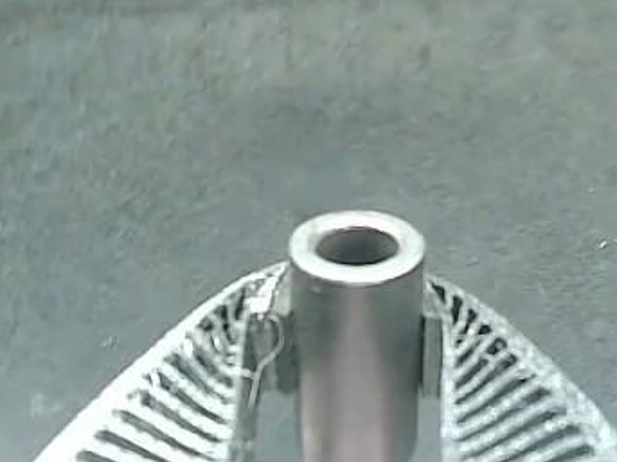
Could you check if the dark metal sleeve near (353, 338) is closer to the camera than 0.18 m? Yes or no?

yes

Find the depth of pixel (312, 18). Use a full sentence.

Relative to the camera, pixel (312, 18) sits at a depth of 0.314 m.

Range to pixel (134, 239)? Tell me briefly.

The distance between the lens and pixel (134, 239) is 0.307 m.

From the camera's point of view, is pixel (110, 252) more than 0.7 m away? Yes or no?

no

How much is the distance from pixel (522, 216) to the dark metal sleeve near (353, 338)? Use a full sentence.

Pixel (522, 216) and the dark metal sleeve near (353, 338) sit about 0.186 m from each other.

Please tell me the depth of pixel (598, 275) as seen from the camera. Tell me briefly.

The picture puts pixel (598, 275) at a depth of 0.284 m.

